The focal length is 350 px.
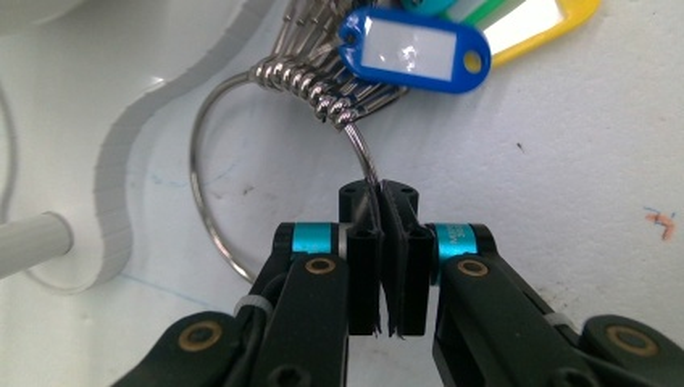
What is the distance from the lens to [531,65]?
0.381 feet

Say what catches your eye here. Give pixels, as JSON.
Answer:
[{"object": "thin metal key ring", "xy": [212, 162]}]

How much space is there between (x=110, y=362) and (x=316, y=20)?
0.658 feet

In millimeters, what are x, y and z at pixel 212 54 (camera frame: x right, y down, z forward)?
(-47, -51, 127)

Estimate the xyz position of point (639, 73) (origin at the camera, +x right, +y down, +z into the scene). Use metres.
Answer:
(0.095, -0.038, 0.111)

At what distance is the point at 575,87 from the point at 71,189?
19.9 cm

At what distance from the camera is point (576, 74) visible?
114 millimetres

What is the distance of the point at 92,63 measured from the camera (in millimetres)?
134

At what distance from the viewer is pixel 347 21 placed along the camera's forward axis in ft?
0.35

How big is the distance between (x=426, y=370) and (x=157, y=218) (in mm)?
136

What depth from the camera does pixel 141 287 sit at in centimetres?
16.9

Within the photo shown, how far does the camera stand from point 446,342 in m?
0.07

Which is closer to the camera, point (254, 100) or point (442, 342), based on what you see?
point (442, 342)

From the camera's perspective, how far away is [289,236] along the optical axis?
8.6 centimetres

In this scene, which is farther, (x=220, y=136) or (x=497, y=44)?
(x=220, y=136)

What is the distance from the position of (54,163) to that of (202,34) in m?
0.09

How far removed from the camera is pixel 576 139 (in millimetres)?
118

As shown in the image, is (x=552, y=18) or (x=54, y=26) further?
(x=54, y=26)
